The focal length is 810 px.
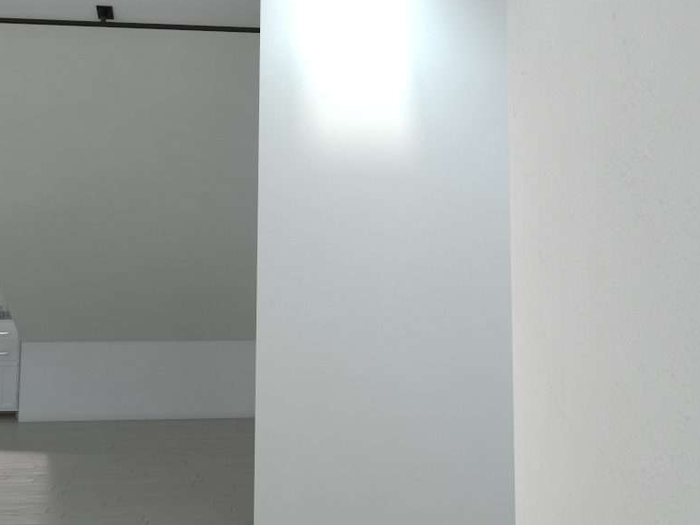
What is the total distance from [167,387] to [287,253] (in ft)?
17.8

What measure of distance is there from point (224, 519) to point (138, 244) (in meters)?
3.61

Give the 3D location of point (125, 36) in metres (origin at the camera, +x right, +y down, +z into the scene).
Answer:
(-1.77, -1.78, 6.29)

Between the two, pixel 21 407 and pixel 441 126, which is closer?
pixel 441 126

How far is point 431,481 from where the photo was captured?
15.9 feet

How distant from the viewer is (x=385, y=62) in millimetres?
4887

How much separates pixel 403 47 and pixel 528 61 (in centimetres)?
313

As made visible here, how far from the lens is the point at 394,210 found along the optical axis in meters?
4.87

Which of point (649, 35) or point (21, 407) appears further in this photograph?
point (21, 407)

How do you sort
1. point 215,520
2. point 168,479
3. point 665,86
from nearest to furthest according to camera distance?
point 665,86 → point 215,520 → point 168,479

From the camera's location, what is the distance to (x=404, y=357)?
4.84 metres

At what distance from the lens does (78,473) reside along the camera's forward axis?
22.5ft

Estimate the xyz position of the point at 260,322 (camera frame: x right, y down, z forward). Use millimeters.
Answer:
(-521, 349, 4760)

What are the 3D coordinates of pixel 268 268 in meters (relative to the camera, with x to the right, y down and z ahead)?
(-0.48, 0.04, 4.77)

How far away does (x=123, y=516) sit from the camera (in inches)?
220

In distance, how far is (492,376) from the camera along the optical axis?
16.1 feet

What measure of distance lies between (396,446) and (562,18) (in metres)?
3.53

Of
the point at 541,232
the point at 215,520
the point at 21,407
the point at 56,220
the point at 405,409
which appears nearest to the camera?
the point at 541,232

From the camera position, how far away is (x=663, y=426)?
1265mm

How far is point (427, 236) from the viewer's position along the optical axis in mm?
4881

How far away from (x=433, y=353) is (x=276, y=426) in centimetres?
101

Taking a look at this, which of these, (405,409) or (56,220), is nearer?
(405,409)

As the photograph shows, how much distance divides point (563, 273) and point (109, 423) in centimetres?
853
